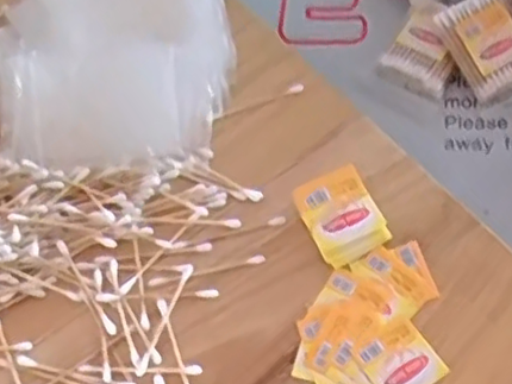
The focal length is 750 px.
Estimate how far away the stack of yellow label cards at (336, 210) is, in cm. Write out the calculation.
Opposite edges: (320, 176), (362, 255)
Real size ≈ 5.4 cm
Size in pixels = √((362 - 320)² + (255 - 176)²) = 89 px
Depth = focal length · real size / size in pixels = 750 · 5.4 / 89 = 45.5 cm
